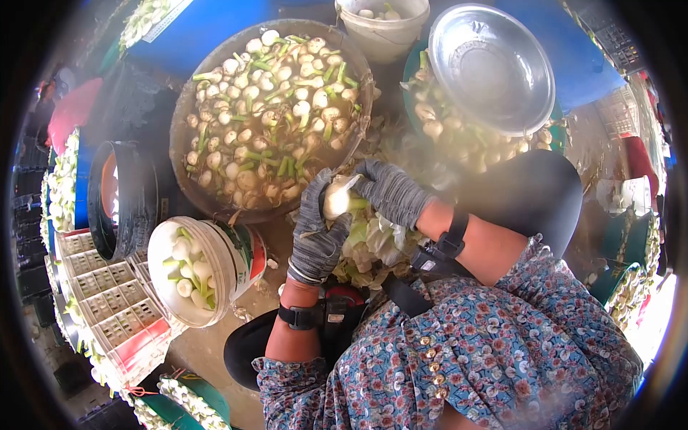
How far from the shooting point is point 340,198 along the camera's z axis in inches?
12.06

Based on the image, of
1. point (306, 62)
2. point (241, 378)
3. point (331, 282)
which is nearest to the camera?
point (241, 378)

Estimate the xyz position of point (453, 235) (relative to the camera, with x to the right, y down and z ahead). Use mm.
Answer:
(140, 26, 257)

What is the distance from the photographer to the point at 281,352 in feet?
0.88

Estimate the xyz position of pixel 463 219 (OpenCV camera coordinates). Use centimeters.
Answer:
(15.3, 0.5, 25.6)

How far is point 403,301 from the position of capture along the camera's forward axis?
0.932ft

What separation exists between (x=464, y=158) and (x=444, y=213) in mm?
303

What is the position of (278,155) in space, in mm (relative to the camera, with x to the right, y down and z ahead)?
(-167, -153, 534)

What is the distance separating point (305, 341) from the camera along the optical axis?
0.28m

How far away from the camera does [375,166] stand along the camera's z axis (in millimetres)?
313

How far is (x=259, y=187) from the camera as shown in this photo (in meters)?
0.55

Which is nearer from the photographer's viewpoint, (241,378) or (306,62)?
(241,378)

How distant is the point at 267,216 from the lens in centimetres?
53.3

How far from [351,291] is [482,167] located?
494mm

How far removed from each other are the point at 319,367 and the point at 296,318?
0.314ft

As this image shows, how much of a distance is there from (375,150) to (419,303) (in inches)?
18.21

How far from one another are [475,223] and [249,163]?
1.714 feet

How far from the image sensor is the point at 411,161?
603 millimetres

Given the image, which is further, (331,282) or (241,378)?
(331,282)

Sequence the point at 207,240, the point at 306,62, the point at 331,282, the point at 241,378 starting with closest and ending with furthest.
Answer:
the point at 241,378
the point at 207,240
the point at 306,62
the point at 331,282

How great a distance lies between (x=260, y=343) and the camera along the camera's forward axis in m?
0.33

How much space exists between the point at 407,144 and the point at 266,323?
1.915 ft
